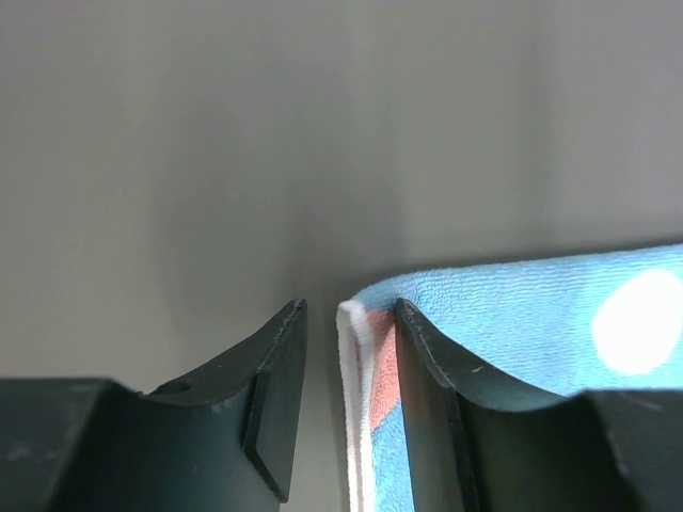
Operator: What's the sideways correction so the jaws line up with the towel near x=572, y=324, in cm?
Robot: Right: 9.3 cm.
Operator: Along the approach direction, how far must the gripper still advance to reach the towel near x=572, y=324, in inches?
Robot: 0.3 in.
